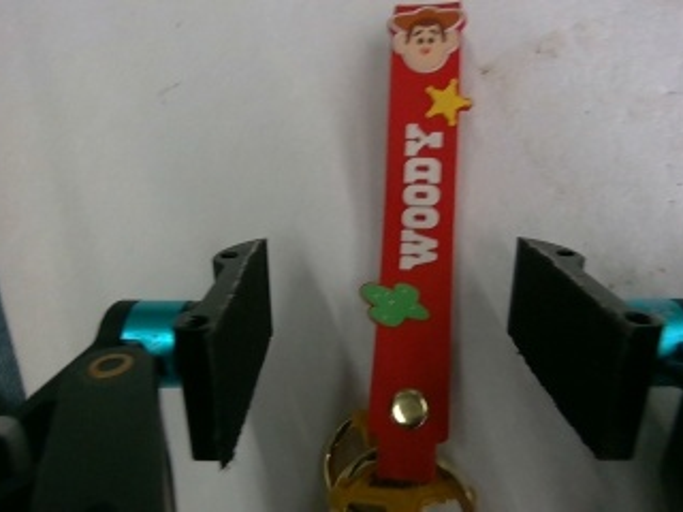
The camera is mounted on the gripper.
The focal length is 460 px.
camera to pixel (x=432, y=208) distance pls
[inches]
4.1 inches
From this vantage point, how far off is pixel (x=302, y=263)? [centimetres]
11.6 centimetres
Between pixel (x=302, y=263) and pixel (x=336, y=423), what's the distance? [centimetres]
3.9 centimetres
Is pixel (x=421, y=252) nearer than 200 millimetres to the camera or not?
yes
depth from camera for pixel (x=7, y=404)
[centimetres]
16.4 centimetres
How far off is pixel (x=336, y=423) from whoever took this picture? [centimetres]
10.9 centimetres
